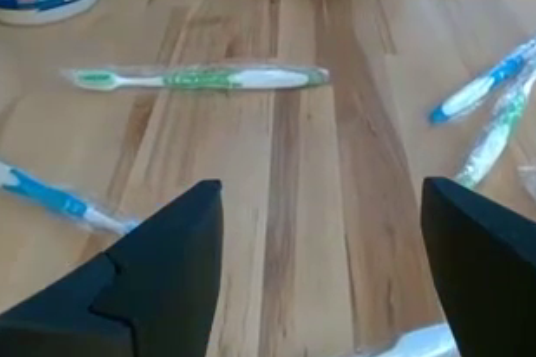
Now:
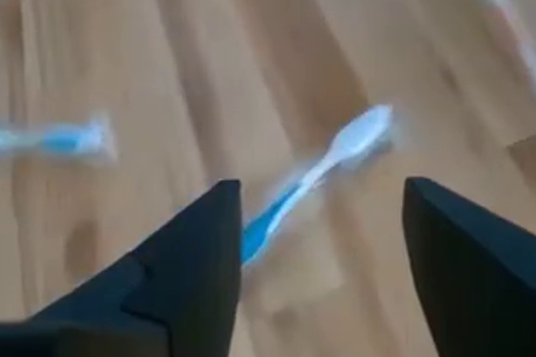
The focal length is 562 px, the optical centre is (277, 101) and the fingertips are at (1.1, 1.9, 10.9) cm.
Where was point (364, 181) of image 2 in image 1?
out of view
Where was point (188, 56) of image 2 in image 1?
[281, 204]
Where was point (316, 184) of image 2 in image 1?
out of view
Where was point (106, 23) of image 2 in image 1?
[219, 149]
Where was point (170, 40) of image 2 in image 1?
[270, 185]
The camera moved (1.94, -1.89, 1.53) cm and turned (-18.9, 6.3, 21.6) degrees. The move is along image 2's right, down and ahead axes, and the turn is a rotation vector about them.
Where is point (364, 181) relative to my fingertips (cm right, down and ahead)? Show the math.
Same point in image 1: out of view, so can't triangulate
Depth by eye ≈ 25.0 cm
Right of the camera = (x - centre x) × depth / focal length = (364 - 277) × 25.0 / 562 = 3.9 cm
Down from the camera = (y - centre y) × depth / focal length = (181 - 101) × 25.0 / 562 = 3.6 cm
From the fingertips = (right, down, depth) - fingertips = (3.9, 3.6, 25.0) - (1.1, 1.9, 10.9) = (2.8, 1.7, 14.1) cm
Between the fingers? no
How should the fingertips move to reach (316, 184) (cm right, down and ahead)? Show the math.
Same point in image 1: out of view, so can't triangulate
Depth by eye ≈ 23.9 cm
Right of the camera = (x - centre x) × depth / focal length = (316 - 277) × 23.9 / 562 = 1.7 cm
Down from the camera = (y - centre y) × depth / focal length = (184 - 101) × 23.9 / 562 = 3.5 cm
From the fingertips = (right, down, depth) - fingertips = (1.7, 3.5, 23.9) - (1.1, 1.9, 10.9) = (0.6, 1.6, 13.0) cm
Between the fingers? no
